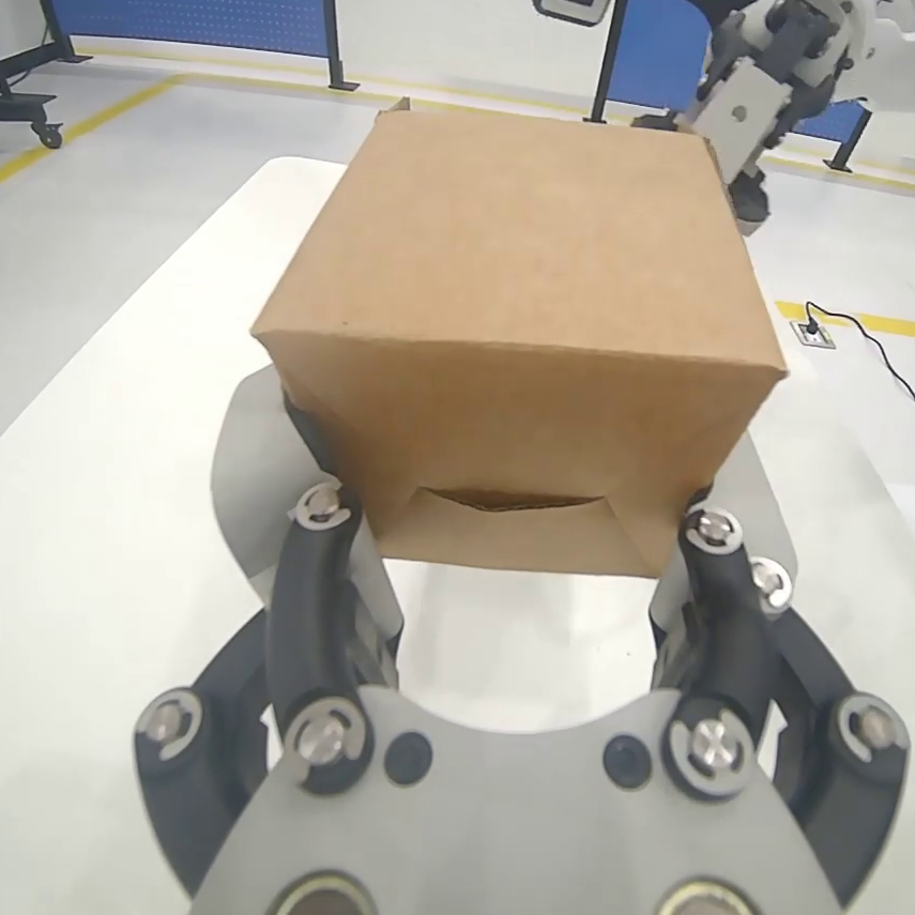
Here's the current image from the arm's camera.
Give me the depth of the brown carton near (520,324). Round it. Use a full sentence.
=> Measured from the camera, the brown carton near (520,324) is 8 centimeters away.
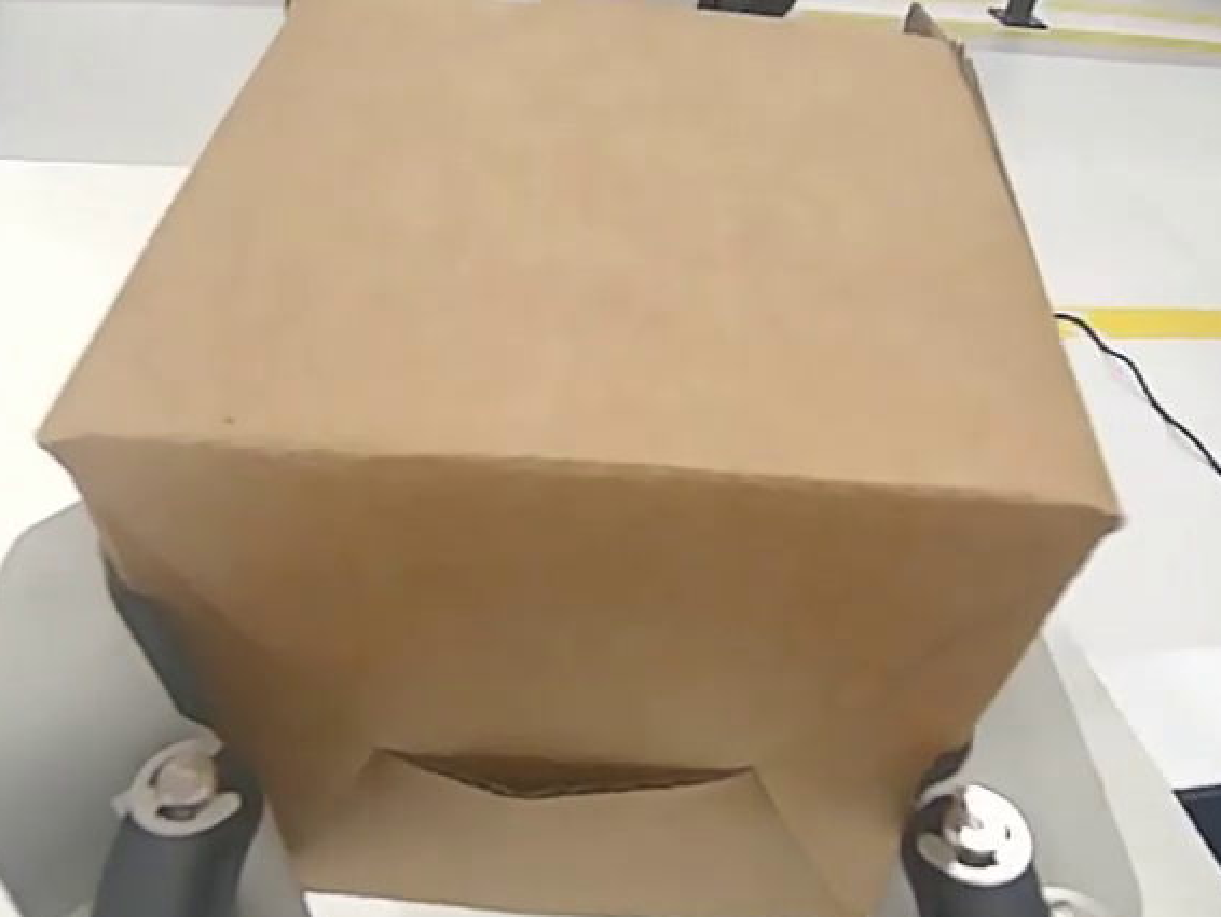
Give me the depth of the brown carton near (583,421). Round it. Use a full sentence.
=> Measured from the camera, the brown carton near (583,421) is 8 centimeters away.
